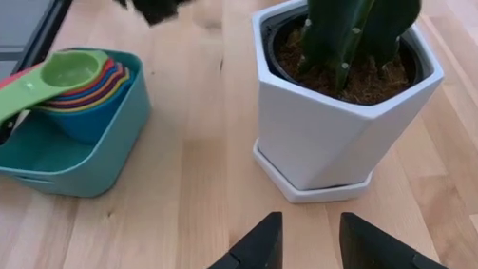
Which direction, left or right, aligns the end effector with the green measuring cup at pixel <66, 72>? left
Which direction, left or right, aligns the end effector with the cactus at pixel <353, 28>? right
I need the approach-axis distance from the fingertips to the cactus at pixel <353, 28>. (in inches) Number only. 3.9
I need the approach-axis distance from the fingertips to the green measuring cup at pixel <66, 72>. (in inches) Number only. 8.2
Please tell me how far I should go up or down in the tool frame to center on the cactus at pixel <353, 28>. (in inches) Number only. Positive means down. -2.8
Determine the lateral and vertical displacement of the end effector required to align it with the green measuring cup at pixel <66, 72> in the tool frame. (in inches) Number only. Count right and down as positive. -8.7, -1.6
